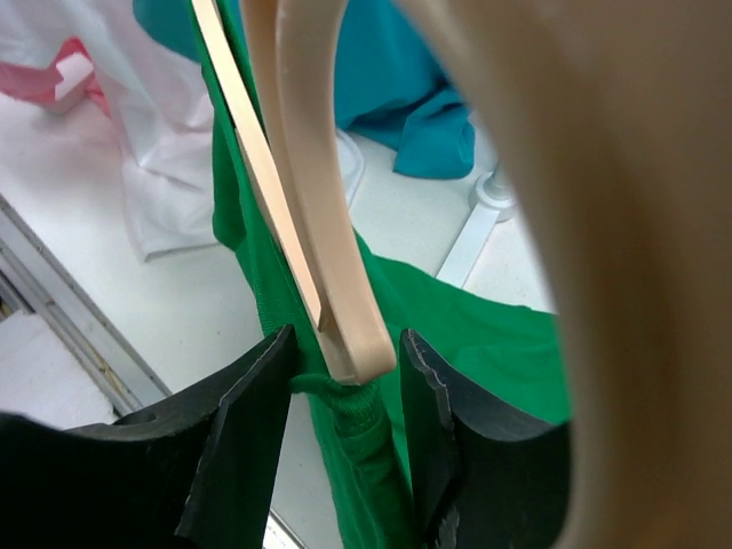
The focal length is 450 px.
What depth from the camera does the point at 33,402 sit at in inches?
16.09

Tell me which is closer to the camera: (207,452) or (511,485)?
(511,485)

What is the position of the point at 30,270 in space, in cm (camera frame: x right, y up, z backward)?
(-36.1, 1.2, -47.6)

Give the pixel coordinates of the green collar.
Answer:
[355, 403]

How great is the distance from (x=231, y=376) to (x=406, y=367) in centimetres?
4.1

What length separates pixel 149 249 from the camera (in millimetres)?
479

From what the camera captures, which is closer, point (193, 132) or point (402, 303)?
point (402, 303)

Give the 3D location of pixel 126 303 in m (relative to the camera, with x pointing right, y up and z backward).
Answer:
(-0.250, -0.023, -0.463)

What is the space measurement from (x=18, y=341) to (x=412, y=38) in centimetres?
50.2

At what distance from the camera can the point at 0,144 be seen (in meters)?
0.547

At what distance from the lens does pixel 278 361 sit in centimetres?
11.0

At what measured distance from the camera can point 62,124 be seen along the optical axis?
0.570 m

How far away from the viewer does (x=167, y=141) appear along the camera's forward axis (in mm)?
544

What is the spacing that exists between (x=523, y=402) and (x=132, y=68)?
496mm

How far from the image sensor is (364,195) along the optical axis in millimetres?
552

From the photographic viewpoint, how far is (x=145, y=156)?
53.4 centimetres

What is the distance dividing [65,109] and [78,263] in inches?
9.51

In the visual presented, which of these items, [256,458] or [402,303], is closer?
[256,458]
